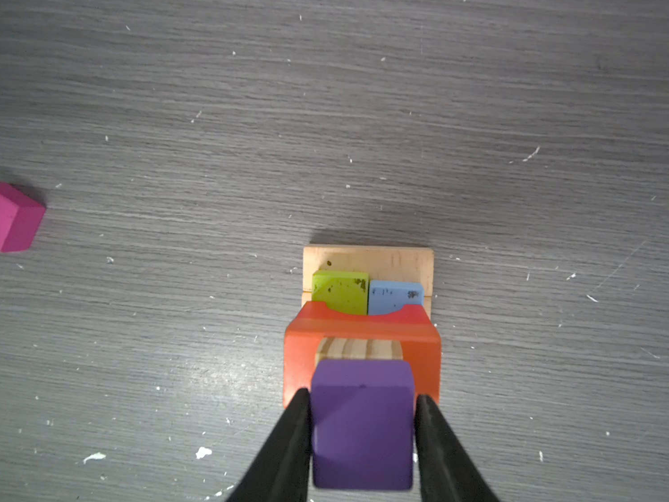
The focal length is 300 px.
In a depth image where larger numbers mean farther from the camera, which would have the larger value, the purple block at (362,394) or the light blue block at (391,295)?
The light blue block.
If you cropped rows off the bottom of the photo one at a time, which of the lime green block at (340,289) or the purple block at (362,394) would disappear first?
The purple block.
